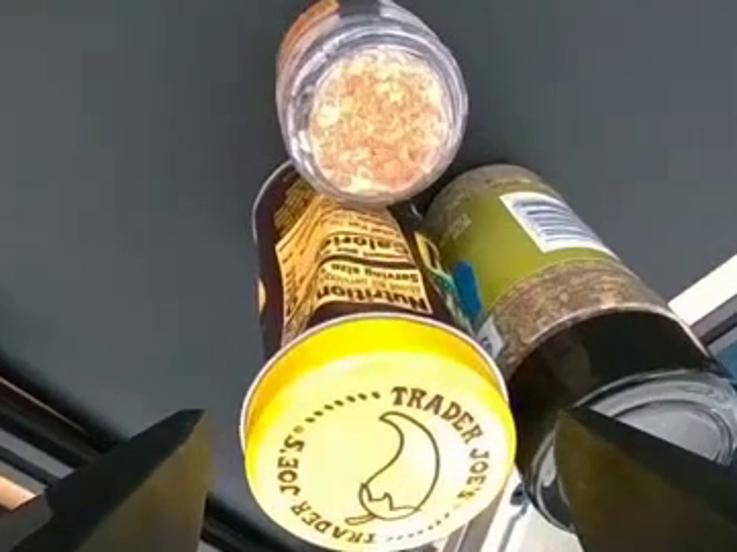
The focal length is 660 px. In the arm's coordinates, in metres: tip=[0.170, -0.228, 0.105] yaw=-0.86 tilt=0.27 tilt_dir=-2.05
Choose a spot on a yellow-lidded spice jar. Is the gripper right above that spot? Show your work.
Yellow-lidded spice jar: pixel (382, 452)
Going straight down, the gripper lands at: (373, 436)
Offset right in the image: about 0.002 m
Offset up in the image: about -0.003 m
Image right, in the arm's axes = (cos(yaw), sin(yaw)) = (cos(-0.86), sin(-0.86)) = (0.652, -0.758)
Image up, in the arm's axes = (-sin(yaw), cos(yaw)) = (0.758, 0.652)
Move = offset right * image right + offset up * image up = 0.002 * (0.652, -0.758) + (-0.003) * (0.758, 0.652) = (-0.001, -0.003) m
Goal = tip + move = (0.170, -0.228) + (-0.001, -0.003) = (0.169, -0.231) m
Length of the move = sqrt((-0.001)^2 + (-0.003)^2) = 0.003 m
Lined up (within 0.02 m)? 0.003 < 0.02, so yes
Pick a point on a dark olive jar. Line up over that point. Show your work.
Dark olive jar: pixel (576, 309)
Going straight down, the gripper lands at: (373, 436)
Offset right in the image: about 0.046 m
Offset up in the image: about 0.005 m
Image right, in the arm's axes = (cos(yaw), sin(yaw)) = (cos(-0.86), sin(-0.86)) = (0.652, -0.758)
Image up, in the arm's axes = (-sin(yaw), cos(yaw)) = (0.758, 0.652)
Move = offset right * image right + offset up * image up = 0.046 * (0.652, -0.758) + 0.005 * (0.758, 0.652) = (0.034, -0.032) m
Goal = tip + move = (0.170, -0.228) + (0.034, -0.032) = (0.204, -0.260) m
Length of the move = sqrt(0.034^2 + (-0.032)^2) = 0.047 m
Lined up before moving (within 0.02 m)? 0.047 >= 0.02, so no
